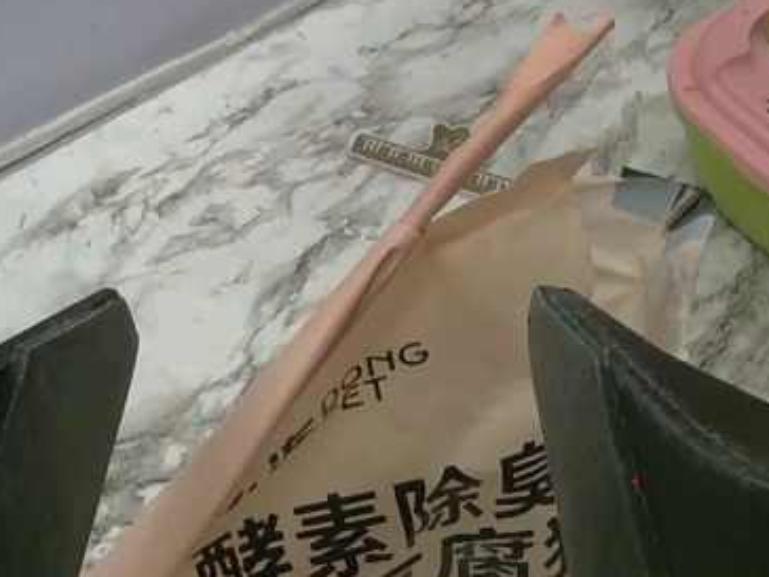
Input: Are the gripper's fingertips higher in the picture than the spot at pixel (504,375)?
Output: Yes
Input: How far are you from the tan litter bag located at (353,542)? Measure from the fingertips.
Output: Around 9.1 cm
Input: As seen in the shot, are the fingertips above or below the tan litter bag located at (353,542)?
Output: Above
